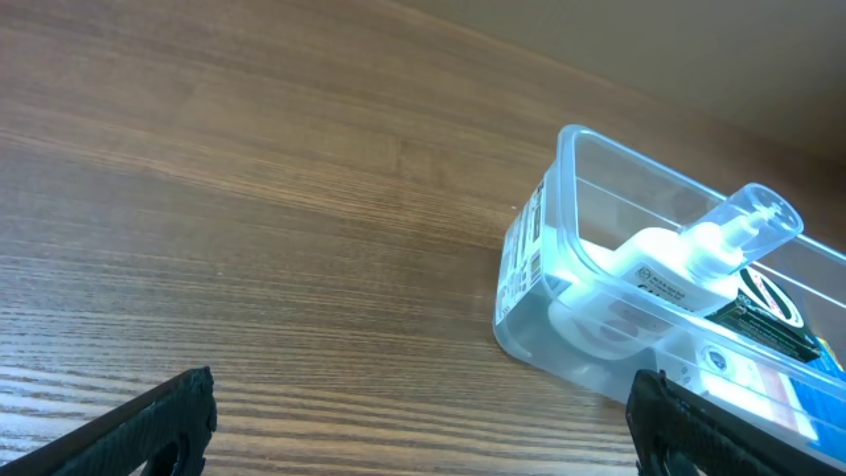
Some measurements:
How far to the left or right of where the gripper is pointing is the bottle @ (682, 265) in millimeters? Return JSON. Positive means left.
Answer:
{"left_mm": -132}
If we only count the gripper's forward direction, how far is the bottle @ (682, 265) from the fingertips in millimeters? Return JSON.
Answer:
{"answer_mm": 118}
